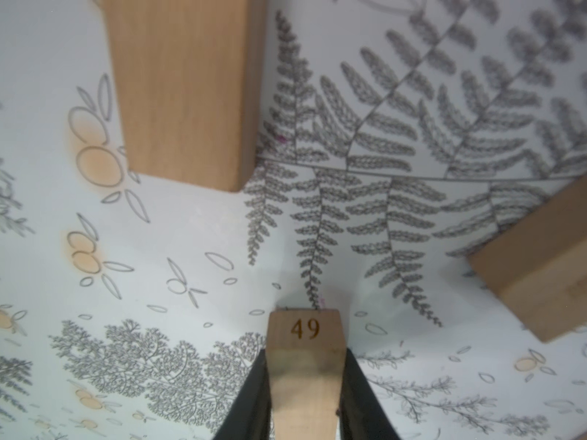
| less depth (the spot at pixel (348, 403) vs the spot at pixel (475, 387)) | spot at pixel (348, 403) |
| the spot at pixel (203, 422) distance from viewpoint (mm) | 132 |
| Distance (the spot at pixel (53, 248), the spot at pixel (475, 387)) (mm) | 168 |
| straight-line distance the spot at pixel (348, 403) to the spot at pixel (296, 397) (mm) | 19 |
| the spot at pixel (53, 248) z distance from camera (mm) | 88 |
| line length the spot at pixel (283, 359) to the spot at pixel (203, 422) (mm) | 96 |
